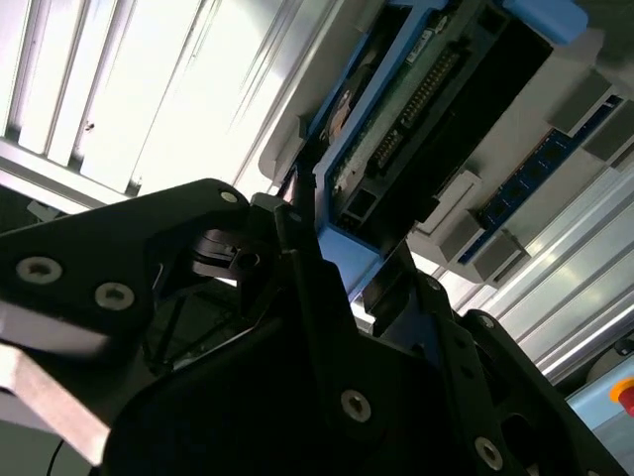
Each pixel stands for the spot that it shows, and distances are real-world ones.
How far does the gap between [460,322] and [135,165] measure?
0.779 ft

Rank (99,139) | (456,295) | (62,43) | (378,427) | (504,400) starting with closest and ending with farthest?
(378,427)
(504,400)
(62,43)
(99,139)
(456,295)

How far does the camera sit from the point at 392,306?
12.5 cm

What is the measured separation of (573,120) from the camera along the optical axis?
235mm

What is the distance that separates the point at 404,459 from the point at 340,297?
0.035m

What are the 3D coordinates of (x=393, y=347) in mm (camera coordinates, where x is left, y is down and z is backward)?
(-18, 26, -91)

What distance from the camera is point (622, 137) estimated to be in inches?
9.46

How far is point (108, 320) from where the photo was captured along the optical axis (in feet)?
0.207

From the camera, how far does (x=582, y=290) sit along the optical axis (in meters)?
0.339

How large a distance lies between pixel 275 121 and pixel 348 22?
0.073 metres

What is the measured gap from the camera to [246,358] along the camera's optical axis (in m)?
0.072

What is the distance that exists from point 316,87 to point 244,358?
0.203 meters

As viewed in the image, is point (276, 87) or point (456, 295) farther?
point (456, 295)

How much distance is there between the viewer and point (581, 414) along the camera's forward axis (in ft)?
1.194

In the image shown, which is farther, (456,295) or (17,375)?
(456,295)

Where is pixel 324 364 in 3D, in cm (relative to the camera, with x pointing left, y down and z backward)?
(-0.2, 2.3, -7.0)

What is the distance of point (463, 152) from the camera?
4.23 inches

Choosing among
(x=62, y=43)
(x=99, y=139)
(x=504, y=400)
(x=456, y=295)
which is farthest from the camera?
(x=456, y=295)

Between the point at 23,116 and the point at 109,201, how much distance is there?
73 mm

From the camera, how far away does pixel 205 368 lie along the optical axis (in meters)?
0.068

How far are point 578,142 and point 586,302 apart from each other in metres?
0.182

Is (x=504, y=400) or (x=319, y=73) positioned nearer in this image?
(x=504, y=400)

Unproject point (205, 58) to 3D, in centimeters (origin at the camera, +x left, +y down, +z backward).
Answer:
(6.6, -10.6, -23.4)
